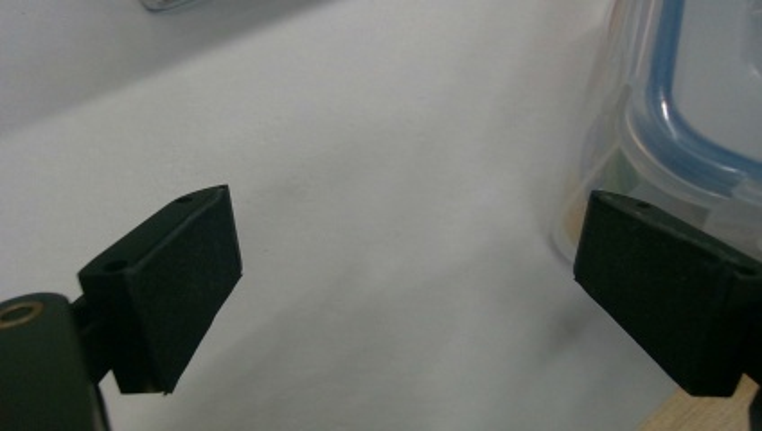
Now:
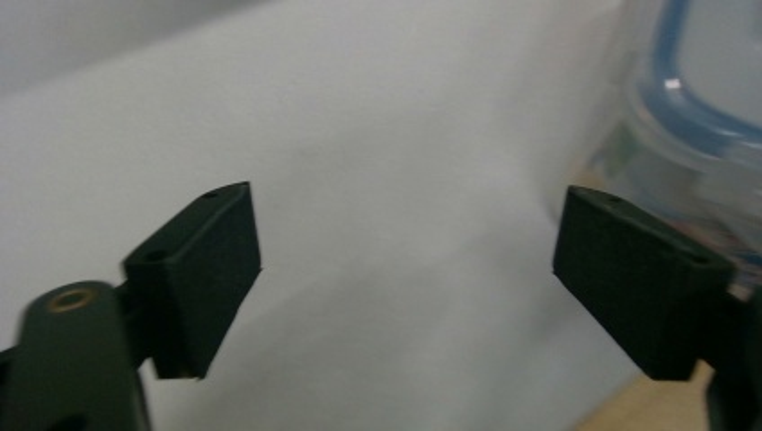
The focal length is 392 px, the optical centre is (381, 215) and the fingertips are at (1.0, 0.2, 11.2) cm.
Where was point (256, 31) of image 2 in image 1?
[237, 63]
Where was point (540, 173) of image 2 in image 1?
[537, 196]
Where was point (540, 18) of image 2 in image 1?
[524, 41]
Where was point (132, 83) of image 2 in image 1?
[110, 126]
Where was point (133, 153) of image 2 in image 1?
[113, 199]
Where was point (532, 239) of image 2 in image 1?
[533, 260]
